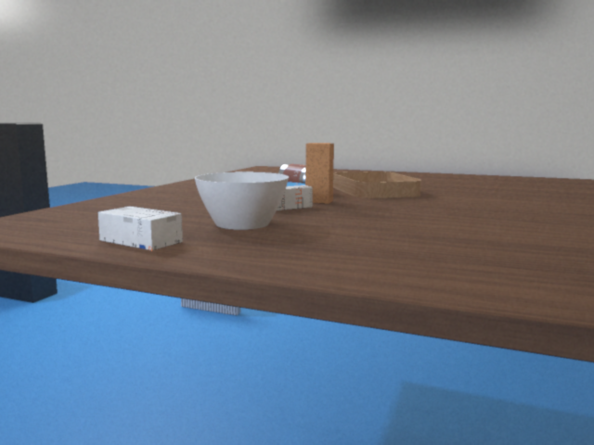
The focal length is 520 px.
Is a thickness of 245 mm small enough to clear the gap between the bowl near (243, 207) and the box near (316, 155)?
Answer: no
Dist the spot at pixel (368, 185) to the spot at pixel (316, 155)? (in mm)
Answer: 136
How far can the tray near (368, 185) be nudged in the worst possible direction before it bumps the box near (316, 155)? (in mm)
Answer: 74
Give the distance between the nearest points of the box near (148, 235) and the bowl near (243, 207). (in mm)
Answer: 71
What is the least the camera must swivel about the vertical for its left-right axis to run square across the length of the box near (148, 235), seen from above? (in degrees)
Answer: 59
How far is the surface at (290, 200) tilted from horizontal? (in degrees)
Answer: 90
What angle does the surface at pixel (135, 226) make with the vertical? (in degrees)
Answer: 0
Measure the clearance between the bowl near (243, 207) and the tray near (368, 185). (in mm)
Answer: 267
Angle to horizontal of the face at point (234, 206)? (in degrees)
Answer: 66
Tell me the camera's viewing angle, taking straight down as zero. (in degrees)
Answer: 79
